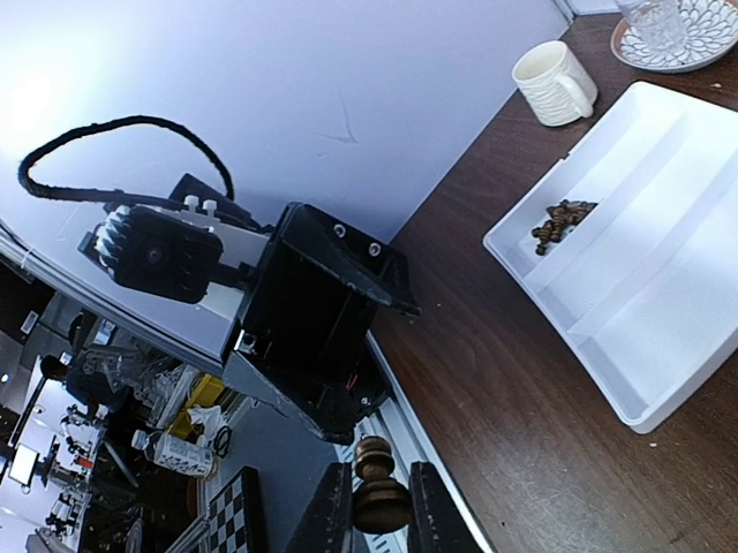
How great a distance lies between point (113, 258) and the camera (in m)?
0.141

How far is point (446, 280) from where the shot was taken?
0.505 metres

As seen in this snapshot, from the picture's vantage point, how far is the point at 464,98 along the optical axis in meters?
0.653

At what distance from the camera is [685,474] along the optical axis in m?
0.189

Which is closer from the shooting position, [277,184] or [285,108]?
[285,108]

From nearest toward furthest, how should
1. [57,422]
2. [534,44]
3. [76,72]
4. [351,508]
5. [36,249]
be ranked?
[351,508] < [76,72] < [36,249] < [534,44] < [57,422]

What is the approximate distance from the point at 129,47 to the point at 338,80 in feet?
1.137

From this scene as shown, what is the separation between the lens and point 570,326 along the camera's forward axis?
323 millimetres

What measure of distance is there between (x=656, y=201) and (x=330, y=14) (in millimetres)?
537

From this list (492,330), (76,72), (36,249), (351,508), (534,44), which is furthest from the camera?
(534,44)

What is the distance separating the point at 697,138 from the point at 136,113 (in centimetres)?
75.2

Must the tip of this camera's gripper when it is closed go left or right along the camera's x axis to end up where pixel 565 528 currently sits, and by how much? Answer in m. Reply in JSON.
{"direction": "right", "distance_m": 0.147}

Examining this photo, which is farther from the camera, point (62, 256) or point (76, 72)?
point (62, 256)

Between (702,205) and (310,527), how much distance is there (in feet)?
1.211

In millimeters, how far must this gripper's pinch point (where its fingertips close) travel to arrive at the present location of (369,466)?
5

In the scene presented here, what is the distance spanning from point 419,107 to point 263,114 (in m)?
0.266

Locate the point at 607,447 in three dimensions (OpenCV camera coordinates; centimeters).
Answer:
(18.2, 13.7, 24.8)

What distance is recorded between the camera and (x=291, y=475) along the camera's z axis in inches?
20.42

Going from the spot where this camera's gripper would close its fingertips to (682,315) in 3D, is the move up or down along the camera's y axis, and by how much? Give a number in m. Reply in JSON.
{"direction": "up", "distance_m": 0.021}

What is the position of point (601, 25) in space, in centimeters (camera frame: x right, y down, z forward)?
(39.6, -43.2, 50.7)

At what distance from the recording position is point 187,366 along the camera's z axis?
770 mm

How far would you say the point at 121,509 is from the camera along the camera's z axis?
7.999 ft

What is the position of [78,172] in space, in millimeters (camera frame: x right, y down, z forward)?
(-489, -167, 504)

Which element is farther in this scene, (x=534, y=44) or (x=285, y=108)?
(x=534, y=44)

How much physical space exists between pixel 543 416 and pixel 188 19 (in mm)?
693

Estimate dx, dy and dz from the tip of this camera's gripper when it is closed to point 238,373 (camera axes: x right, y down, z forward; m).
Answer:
(-0.067, -0.006, 0.084)

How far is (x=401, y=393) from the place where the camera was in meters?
0.458
